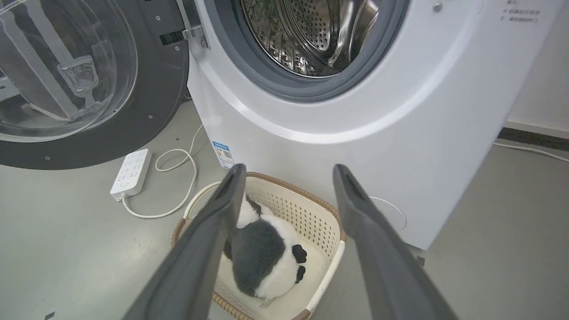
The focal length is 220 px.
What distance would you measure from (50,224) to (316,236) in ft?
2.856

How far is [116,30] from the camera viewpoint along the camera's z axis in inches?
13.84

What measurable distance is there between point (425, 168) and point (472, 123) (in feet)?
0.304

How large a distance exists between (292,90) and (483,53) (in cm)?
26.9

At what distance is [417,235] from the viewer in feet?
1.397

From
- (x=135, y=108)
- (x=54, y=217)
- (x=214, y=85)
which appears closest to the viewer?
(x=135, y=108)

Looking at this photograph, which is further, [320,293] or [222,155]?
[222,155]

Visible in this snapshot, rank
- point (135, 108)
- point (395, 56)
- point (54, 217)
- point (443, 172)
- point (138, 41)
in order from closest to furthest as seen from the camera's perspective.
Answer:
point (395, 56), point (443, 172), point (138, 41), point (135, 108), point (54, 217)

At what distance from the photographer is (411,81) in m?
0.283

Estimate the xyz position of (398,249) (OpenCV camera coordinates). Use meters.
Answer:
(0.036, 0.029, 0.066)

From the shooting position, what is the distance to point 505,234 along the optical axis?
0.469m

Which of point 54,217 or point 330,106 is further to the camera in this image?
point 54,217

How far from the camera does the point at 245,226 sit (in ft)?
1.455

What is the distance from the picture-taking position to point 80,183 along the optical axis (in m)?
0.832

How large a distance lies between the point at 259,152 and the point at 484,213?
0.576 metres

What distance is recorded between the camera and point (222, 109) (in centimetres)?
52.2

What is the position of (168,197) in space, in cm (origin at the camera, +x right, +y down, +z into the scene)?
(-37.4, 13.5, 70.3)

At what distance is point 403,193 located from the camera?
0.380 m

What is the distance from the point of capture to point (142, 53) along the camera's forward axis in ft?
1.265

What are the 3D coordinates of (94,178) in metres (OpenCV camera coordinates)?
(-0.753, 0.090, 0.848)

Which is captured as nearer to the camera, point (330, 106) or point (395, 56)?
point (395, 56)

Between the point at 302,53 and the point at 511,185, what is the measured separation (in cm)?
69.9

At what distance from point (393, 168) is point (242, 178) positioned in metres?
0.328
